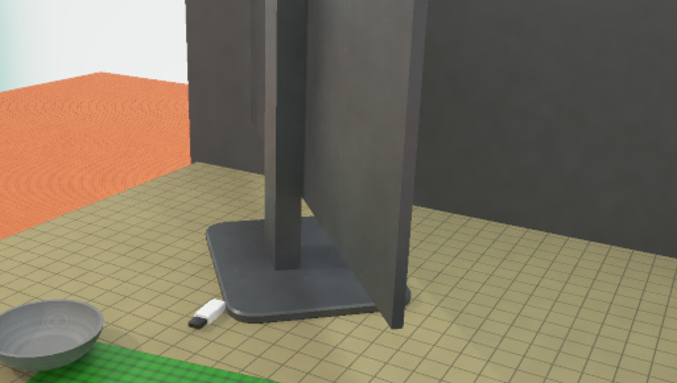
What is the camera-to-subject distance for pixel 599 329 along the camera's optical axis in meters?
0.654

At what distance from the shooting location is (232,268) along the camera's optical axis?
0.717m

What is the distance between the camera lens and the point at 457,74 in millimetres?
861

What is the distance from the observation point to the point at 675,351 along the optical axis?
62.4 cm

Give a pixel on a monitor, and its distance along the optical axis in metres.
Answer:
[331,104], 0.584 metres

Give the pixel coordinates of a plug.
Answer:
(207,314)

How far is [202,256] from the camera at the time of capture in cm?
76.4

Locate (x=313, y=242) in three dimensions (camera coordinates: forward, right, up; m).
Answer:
(0.785, -0.027, -0.053)

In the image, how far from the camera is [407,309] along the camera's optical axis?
674mm

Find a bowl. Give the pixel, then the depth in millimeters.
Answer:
(42,333), 597 millimeters

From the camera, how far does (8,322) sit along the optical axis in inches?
23.04

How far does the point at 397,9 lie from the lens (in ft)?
1.426
